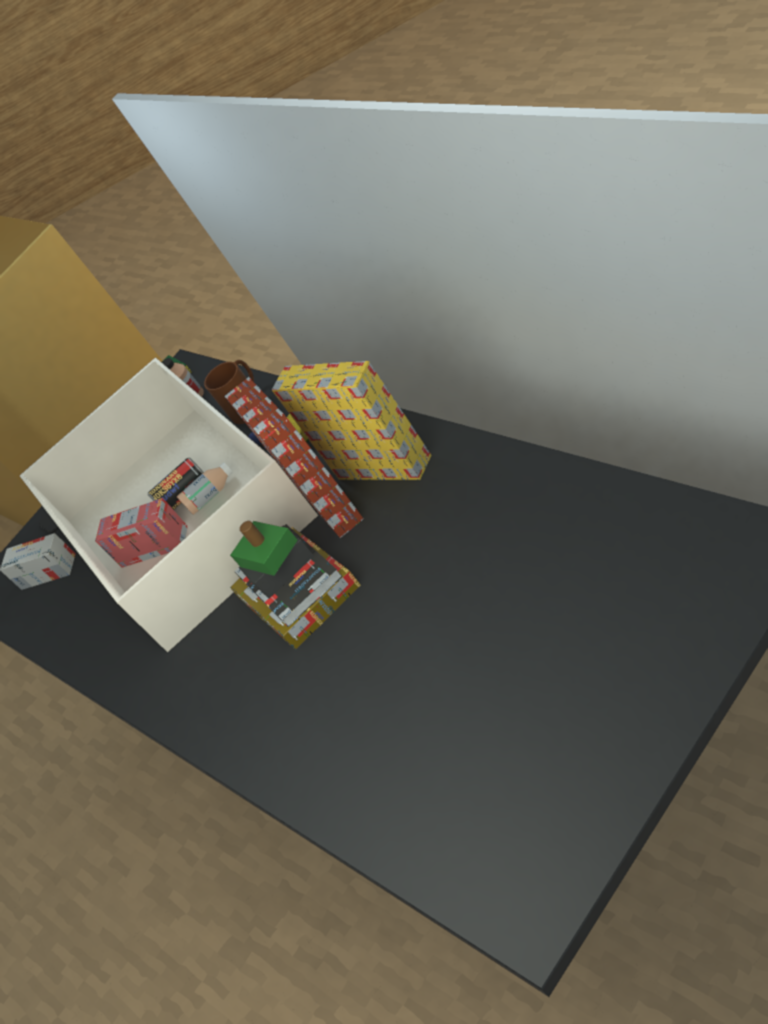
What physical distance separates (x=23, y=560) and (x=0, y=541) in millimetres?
1780

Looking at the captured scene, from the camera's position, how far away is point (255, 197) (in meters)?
2.944

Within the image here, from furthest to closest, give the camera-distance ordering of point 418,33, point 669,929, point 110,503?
point 418,33, point 110,503, point 669,929

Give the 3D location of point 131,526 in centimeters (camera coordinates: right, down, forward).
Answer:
(-52.3, 3.0, 271.2)

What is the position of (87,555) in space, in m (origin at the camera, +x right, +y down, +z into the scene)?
(-0.600, 0.088, 2.650)

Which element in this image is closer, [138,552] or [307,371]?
[307,371]

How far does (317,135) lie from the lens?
2.569m

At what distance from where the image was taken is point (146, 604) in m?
2.493

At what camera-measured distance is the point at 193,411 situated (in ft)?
10.033

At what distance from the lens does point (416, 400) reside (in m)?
3.288

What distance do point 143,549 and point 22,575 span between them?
1.075 ft

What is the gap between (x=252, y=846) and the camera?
3.182m

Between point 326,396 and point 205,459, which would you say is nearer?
point 326,396

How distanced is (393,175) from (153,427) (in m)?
0.875

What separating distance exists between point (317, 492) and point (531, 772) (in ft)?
2.382

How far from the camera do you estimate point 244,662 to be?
2.448 metres

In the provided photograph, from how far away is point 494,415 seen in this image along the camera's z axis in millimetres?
3081
